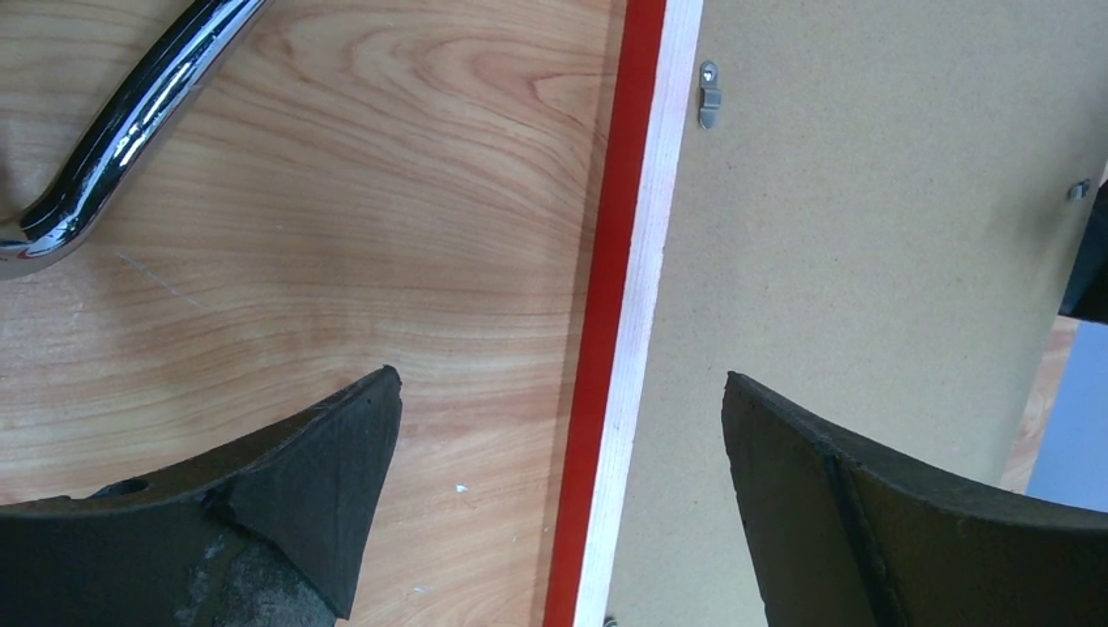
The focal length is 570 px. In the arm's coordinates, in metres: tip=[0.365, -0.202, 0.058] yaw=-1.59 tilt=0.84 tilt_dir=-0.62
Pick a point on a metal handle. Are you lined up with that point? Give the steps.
Metal handle: pixel (43, 234)
Going straight down, the gripper lands at: (479, 341)
Gap right in the picture ≈ -0.104 m
Gap up in the picture ≈ 0.040 m
Picture right, in the arm's axes = (cos(yaw), sin(yaw)) = (cos(-1.59), sin(-1.59)) = (-0.019, -1.000)
Picture up, in the arm's axes = (-sin(yaw), cos(yaw)) = (1.000, -0.019)
Move = gap right × picture right + gap up × picture up = -0.104 × (-0.019, -1.000) + 0.040 × (1.000, -0.019) = (0.042, 0.103) m
New position = tip + move = (0.365, -0.202) + (0.042, 0.103) = (0.407, -0.099) m
Length of the move = √(0.042² + 0.103²) = 0.111 m
Lined up (within 0.02 m)? 0.111 ≥ 0.02, so no
